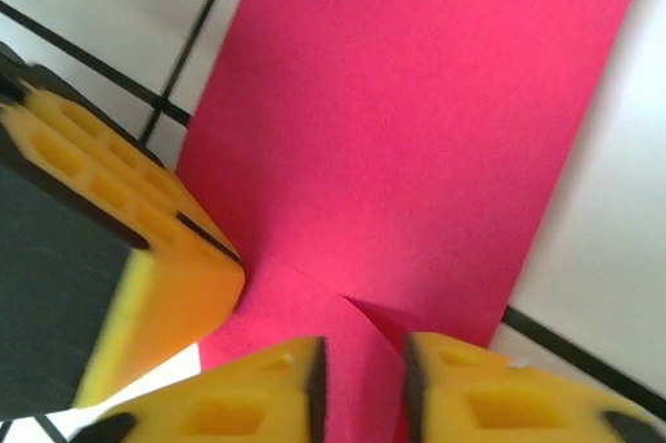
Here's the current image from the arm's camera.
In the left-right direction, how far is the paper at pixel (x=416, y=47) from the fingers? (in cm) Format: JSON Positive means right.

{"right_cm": 1.2}

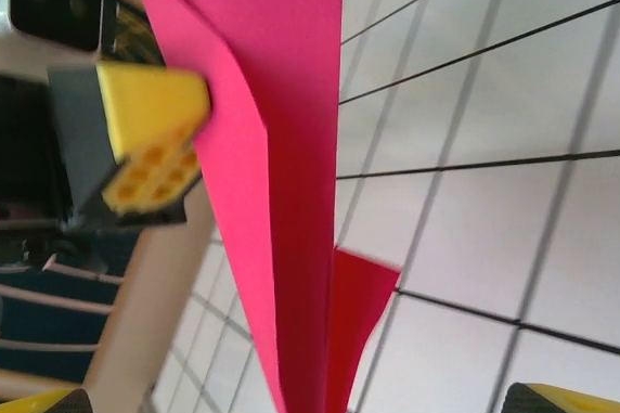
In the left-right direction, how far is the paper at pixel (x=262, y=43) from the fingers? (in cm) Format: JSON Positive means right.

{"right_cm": -1.1}

